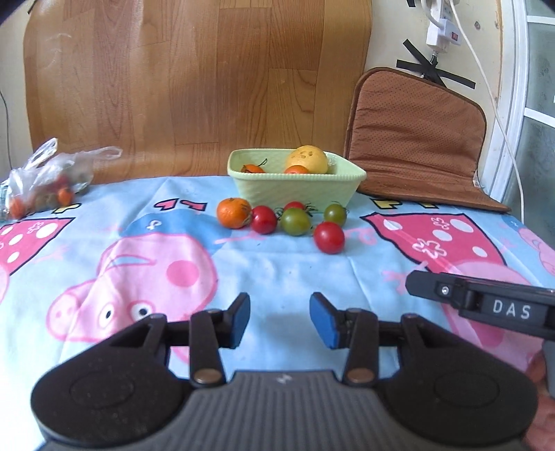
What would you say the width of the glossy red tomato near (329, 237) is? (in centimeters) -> 2.9 centimeters
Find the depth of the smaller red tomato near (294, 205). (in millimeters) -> 287 millimeters
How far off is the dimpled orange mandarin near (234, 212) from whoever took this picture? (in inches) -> 10.2 inches
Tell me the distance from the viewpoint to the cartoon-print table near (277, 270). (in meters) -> 0.220 meters
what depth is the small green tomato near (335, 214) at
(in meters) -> 0.278 meters
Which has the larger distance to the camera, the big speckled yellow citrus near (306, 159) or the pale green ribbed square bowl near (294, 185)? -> the big speckled yellow citrus
